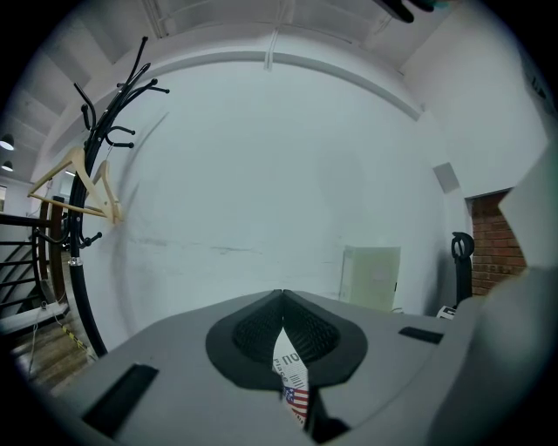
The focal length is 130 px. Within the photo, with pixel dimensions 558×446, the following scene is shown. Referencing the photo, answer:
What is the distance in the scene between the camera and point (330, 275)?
426mm

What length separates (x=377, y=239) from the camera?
0.47 meters

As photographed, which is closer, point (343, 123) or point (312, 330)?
point (312, 330)

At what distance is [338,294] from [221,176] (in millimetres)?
585

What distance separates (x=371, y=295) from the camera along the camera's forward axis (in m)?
0.38

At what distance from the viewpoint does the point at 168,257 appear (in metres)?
0.36

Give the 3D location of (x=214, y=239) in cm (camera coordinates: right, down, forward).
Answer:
(-21.3, 5.1, 38.7)

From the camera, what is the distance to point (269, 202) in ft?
1.38

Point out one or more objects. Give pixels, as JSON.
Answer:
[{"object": "book", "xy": [293, 383]}]

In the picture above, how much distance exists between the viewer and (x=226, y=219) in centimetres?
39.7

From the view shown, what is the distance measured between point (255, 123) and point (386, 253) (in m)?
0.70

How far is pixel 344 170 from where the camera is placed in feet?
1.54

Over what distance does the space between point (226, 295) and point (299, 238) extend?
30.4 centimetres

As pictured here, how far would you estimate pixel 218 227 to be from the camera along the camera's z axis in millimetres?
392

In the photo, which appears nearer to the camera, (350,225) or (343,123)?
(350,225)

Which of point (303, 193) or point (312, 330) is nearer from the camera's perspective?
point (312, 330)

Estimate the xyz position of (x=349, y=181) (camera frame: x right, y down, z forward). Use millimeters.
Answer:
(263, -165, 468)

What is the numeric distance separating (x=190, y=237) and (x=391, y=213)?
79.6cm
